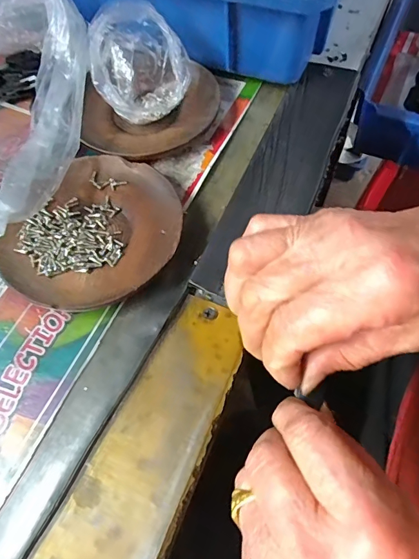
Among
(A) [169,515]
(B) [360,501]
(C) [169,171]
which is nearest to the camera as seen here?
(B) [360,501]

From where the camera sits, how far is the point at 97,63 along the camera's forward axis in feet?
0.966

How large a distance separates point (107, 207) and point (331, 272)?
170 mm

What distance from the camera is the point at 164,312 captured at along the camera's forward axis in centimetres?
23.8

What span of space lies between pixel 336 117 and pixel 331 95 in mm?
26

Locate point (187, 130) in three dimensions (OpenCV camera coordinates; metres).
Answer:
(-0.017, -0.111, 0.302)

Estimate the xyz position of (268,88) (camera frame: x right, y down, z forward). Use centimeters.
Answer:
(4.8, -15.6, 32.9)

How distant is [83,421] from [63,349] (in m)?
0.044

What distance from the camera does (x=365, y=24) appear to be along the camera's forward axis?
38.0 centimetres

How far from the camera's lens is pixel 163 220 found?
26.1 cm

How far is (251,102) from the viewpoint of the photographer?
12.73 inches

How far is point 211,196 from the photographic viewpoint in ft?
0.935

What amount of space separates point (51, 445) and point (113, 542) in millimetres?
54

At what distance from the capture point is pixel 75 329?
0.239 meters

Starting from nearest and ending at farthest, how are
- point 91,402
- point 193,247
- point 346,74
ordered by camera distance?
point 91,402 → point 193,247 → point 346,74

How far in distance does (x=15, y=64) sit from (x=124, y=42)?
4.51 inches

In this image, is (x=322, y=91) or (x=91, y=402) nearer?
(x=91, y=402)

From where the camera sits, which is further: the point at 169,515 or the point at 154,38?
the point at 154,38

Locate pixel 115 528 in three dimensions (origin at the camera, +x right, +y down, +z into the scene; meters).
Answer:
(-0.044, 0.116, 0.192)

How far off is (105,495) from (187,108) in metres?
0.266

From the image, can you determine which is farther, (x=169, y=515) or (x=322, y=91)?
(x=322, y=91)

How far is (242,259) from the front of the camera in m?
0.175

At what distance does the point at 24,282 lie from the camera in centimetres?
24.0
